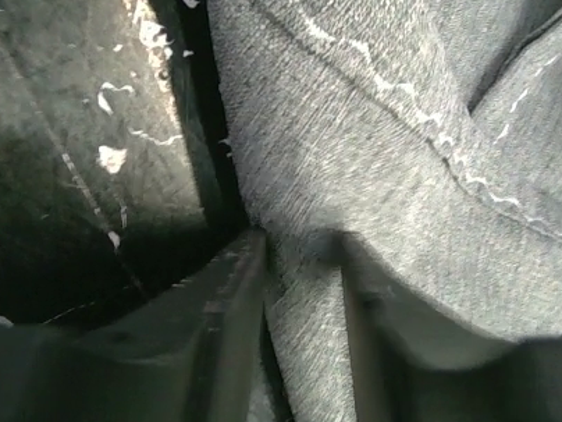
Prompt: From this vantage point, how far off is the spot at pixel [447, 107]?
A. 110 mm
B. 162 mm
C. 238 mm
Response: B.

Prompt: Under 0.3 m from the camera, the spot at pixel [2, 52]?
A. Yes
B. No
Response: A.

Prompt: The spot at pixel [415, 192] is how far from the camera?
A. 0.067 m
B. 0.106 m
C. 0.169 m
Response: C.

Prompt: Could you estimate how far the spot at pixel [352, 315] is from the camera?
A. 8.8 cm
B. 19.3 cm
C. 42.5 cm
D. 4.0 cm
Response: A.

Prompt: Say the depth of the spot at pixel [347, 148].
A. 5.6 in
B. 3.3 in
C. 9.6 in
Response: A.

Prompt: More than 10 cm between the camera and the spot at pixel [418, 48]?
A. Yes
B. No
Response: A.

